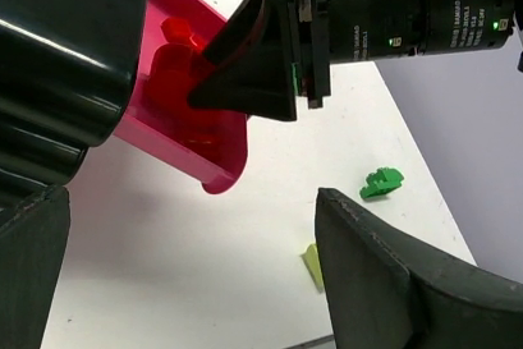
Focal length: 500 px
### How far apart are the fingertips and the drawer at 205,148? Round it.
9 inches

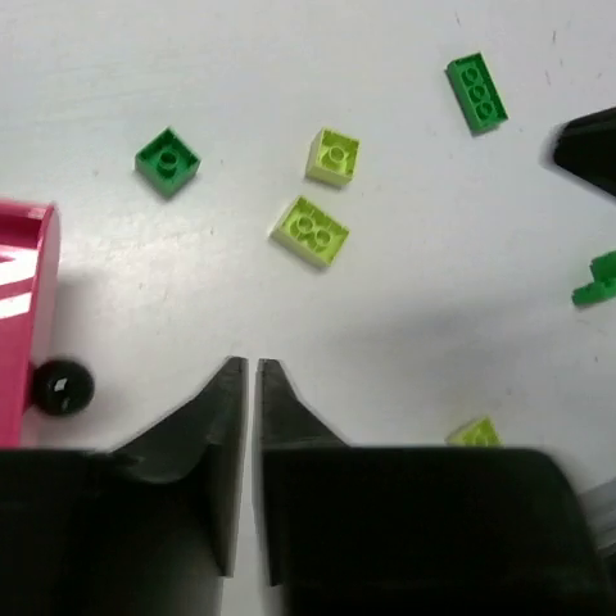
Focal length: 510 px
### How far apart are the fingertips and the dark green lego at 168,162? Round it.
10 inches

